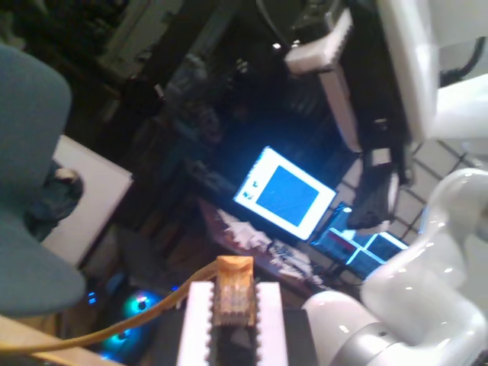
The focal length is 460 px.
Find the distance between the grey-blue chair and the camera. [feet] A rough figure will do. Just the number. 5
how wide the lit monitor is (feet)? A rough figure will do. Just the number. 1
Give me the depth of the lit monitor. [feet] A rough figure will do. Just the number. 7
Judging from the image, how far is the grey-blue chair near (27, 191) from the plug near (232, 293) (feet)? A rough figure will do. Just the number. 5
